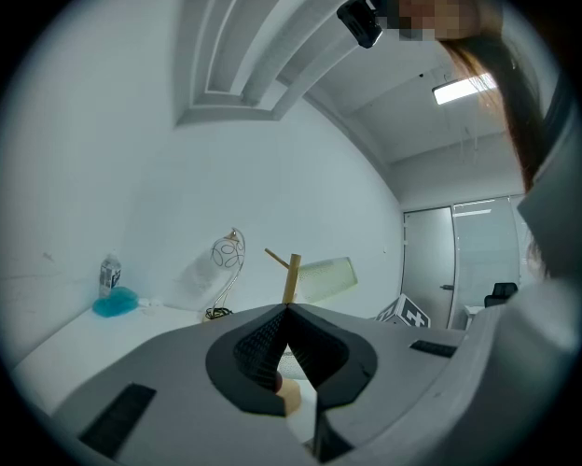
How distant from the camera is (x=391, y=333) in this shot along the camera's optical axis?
5.7cm

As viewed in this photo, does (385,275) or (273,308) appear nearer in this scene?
(273,308)

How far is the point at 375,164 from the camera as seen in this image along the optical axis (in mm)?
2184

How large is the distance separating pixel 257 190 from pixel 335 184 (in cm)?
69.7

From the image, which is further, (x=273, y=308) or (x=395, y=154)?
(x=395, y=154)

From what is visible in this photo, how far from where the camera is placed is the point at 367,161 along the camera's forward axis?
1581 millimetres

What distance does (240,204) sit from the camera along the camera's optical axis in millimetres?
676

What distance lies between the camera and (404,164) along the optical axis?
2.33m

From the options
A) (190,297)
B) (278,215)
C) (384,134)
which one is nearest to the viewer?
(190,297)

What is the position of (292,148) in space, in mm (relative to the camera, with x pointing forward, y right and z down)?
(888, 10, -589)

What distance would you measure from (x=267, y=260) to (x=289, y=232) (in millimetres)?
213

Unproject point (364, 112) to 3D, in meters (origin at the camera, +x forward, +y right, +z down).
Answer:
(1.664, 1.154, -1.894)

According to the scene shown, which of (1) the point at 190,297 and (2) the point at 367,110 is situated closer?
(1) the point at 190,297

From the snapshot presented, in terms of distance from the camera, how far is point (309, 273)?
24.7cm

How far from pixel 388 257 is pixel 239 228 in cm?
198.5

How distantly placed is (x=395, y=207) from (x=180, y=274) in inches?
114.23

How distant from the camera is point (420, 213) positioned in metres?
2.08

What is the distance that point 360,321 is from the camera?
0.244 feet

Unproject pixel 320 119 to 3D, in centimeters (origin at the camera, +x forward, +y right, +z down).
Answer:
(110.9, 28.0, -108.2)

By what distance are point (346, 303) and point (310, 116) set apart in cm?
169.0

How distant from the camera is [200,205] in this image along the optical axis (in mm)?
568

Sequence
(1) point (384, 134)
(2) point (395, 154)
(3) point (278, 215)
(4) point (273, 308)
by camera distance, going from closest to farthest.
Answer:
(4) point (273, 308), (3) point (278, 215), (1) point (384, 134), (2) point (395, 154)

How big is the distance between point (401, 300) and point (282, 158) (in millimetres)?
909
